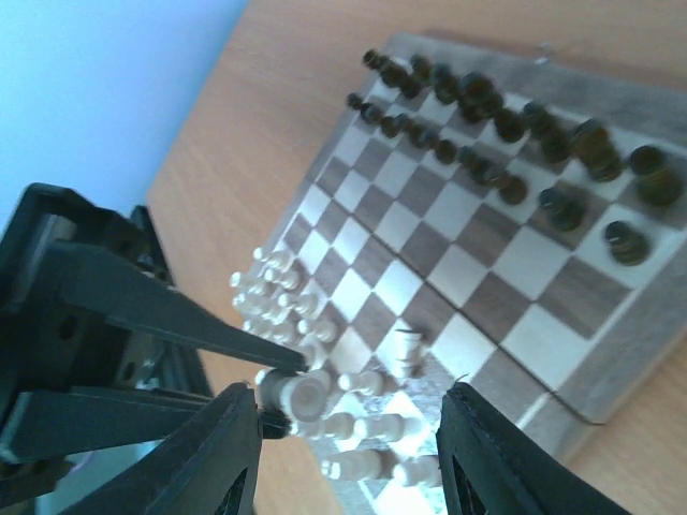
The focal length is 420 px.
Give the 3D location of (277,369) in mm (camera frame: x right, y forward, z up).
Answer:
(-23, 148, -40)

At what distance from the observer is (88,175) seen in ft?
2.490

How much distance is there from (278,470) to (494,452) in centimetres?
32.5

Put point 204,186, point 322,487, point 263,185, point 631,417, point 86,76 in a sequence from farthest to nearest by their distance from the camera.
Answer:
point 86,76 → point 204,186 → point 263,185 → point 322,487 → point 631,417

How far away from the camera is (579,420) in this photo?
18.3cm

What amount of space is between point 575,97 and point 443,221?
97 millimetres

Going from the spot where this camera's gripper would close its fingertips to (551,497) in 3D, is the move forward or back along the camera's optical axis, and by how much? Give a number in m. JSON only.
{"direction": "back", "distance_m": 0.044}

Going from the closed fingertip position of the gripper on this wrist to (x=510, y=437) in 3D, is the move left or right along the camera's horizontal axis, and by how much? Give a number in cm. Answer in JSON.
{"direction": "right", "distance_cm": 2.5}

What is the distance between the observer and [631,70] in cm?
23.1

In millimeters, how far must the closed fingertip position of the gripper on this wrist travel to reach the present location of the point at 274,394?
52

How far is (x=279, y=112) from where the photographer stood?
0.504 metres

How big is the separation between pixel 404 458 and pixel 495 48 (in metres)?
0.283

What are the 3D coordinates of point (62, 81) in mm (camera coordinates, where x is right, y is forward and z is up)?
(-452, 668, 282)

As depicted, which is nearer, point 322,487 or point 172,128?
point 322,487

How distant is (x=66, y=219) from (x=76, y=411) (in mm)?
68

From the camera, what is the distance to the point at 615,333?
0.181 meters

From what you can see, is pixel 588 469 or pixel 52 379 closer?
pixel 52 379

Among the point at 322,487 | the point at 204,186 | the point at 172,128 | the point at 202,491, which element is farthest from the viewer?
the point at 172,128

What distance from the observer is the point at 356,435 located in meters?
0.264

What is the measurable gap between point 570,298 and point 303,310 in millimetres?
189

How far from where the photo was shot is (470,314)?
23.2 centimetres

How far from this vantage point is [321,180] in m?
0.364

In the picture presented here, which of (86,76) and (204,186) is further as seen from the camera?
(86,76)

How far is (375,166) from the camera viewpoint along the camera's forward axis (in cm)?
32.0

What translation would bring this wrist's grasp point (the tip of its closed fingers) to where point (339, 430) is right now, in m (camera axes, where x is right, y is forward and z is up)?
(-0.004, 0.165, -0.074)

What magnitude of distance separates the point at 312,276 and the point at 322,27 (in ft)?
1.058

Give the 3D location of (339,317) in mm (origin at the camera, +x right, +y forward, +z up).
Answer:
(-3, 304, -43)
